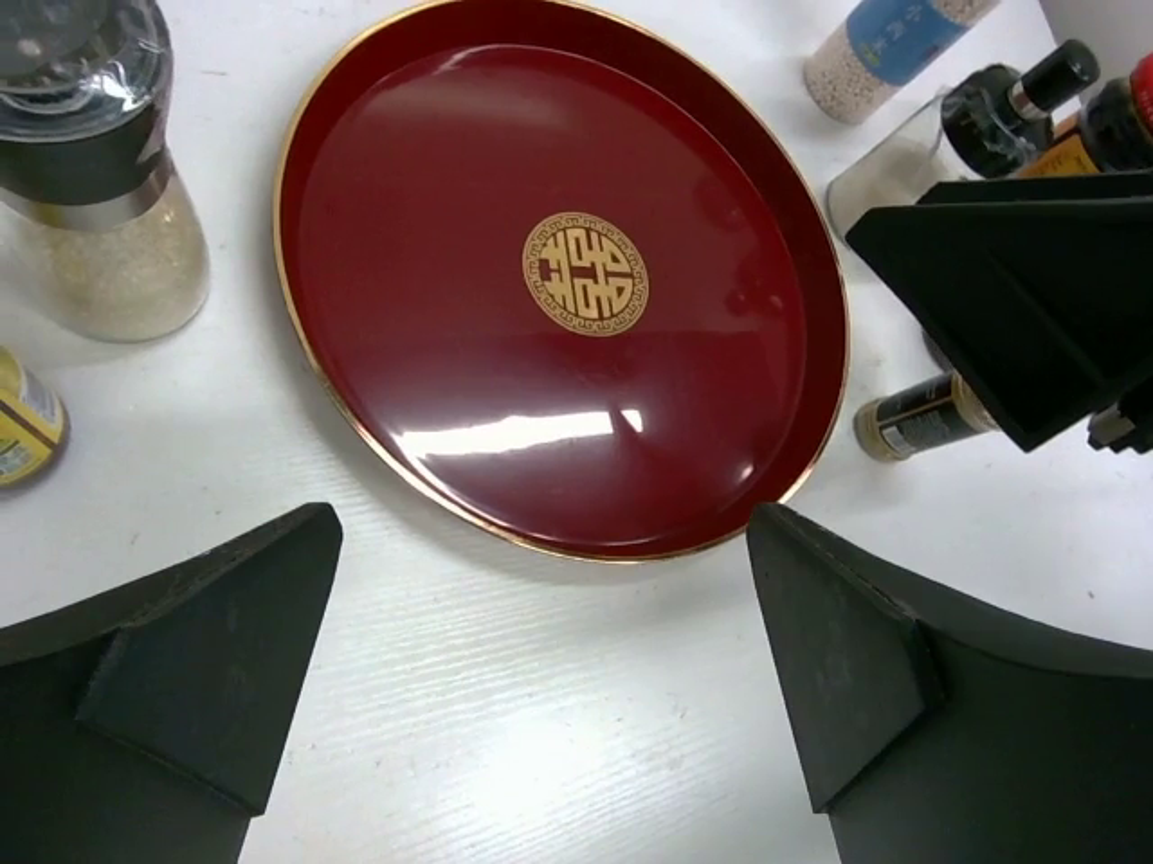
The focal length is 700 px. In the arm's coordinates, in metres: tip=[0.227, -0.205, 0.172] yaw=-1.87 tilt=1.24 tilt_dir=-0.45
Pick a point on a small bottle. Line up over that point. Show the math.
Small bottle: at (33, 418)
Where the gripper would land: (400, 597)
Error right in the image ≈ -0.130 m
Error up in the image ≈ 0.049 m
Image right, in the arm's axes = (cos(yaw), sin(yaw)) = (cos(-1.87), sin(-1.87)) = (-0.295, -0.956)
Image up, in the arm's axes = (-sin(yaw), cos(yaw)) = (0.956, -0.295)
Move = error right × image right + error up × image up = -0.130 × (-0.295, -0.956) + 0.049 × (0.956, -0.295) = (0.085, 0.110) m
Goal = tip + move = (0.227, -0.205) + (0.085, 0.110) = (0.312, -0.095) m
Distance to move = √(0.085² + 0.110²) = 0.139 m
Lined up to begin with (within 0.02 m)? 0.139 ≥ 0.02, so no
